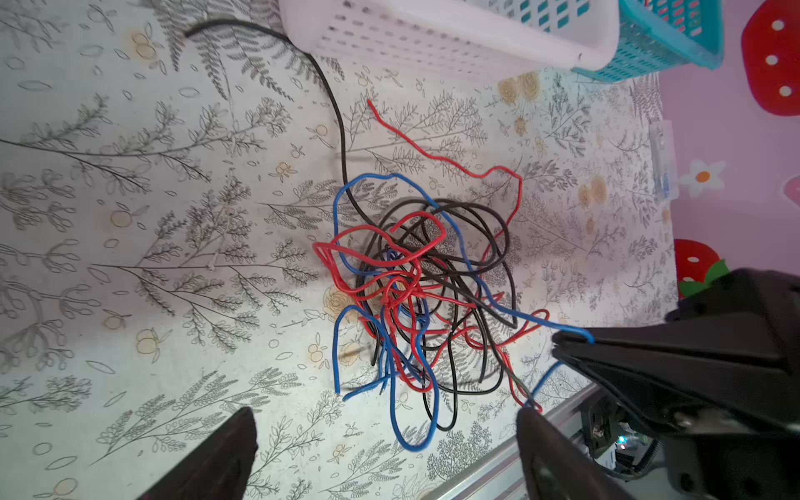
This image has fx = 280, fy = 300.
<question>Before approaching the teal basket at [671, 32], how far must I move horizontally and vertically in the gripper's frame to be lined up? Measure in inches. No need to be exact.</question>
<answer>The sideways and vertical offset from the gripper's axis to the teal basket at [671, 32] is 10in to the right and 6in up.</answer>
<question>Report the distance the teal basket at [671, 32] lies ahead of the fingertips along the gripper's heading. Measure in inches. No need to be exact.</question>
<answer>10in or so.</answer>
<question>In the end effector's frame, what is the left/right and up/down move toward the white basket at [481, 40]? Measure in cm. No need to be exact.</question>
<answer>The gripper should go 5cm to the right and 12cm up.</answer>
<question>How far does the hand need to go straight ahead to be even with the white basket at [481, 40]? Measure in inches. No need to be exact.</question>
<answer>Close to 5in.</answer>
